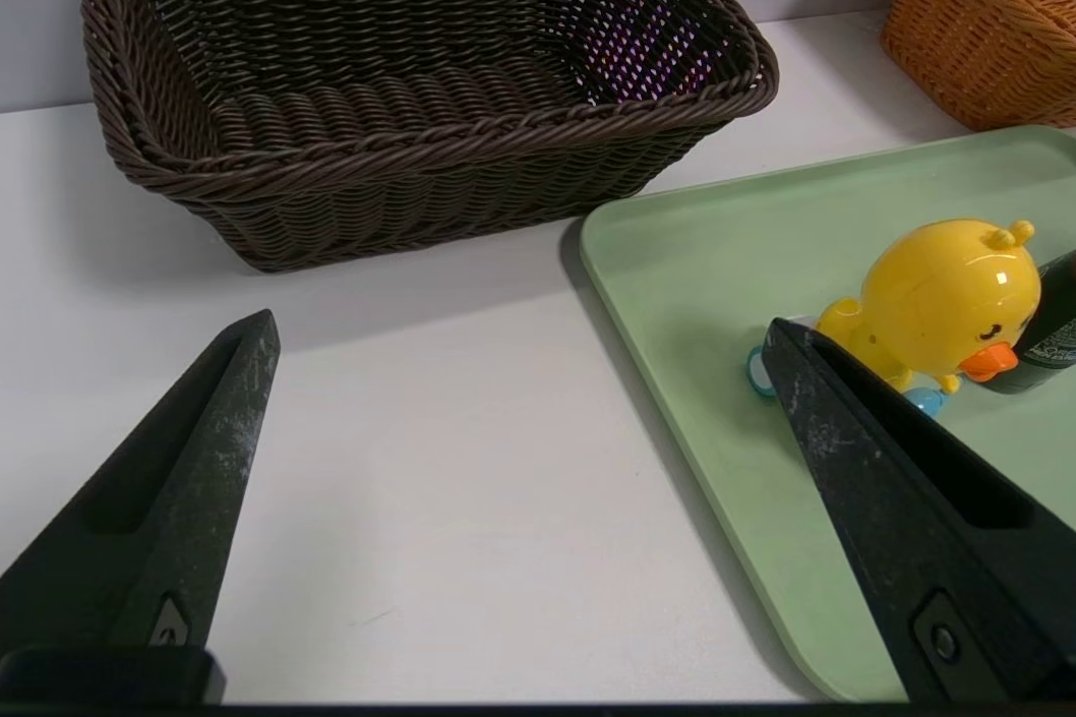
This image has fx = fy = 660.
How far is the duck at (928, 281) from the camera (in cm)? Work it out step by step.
True size ≈ 5.6 cm
Opposite edges: (928, 224), (928, 376)
Apparent size = 376 - 224 = 152 px
Distance from the camera = focal length * true size / apparent size = 660 * 5.6 / 152 = 24.3 cm
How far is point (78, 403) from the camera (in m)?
0.294
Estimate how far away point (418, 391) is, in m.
0.312
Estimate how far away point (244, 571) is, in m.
0.262
